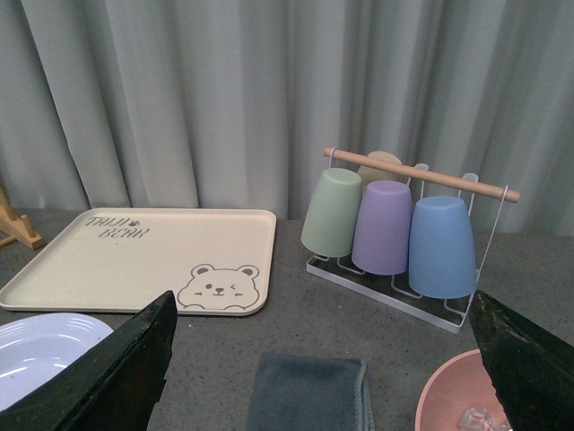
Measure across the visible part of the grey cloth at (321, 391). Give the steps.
Actual size ~ 11.8 cm
Opposite edges: (253, 391), (368, 391)
Size in the image = 368 - 253 = 115 px
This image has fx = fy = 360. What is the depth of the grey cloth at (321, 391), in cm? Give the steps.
Depth = focal length * actual size / size in the image = 360 * 11.8 / 115 = 36.9 cm
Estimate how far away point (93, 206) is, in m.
0.724
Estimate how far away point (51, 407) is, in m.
0.061
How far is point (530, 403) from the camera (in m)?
0.078
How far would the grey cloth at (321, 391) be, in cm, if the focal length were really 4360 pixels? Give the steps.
Depth = focal length * actual size / size in the image = 4360 * 11.8 / 115 = 447.4 cm
